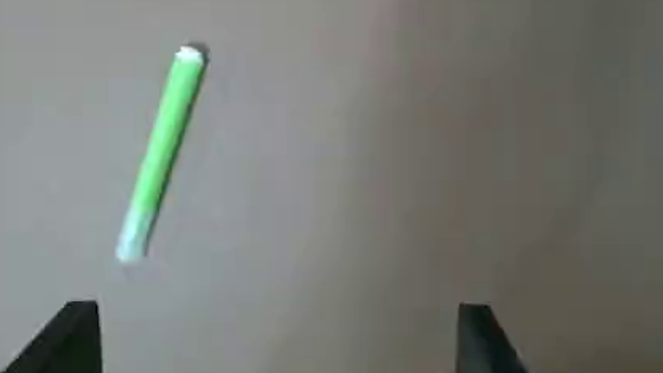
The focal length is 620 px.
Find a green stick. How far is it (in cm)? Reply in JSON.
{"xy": [161, 150], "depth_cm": 33.9}
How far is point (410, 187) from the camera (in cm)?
33.5
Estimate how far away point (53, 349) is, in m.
0.117
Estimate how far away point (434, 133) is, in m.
0.330
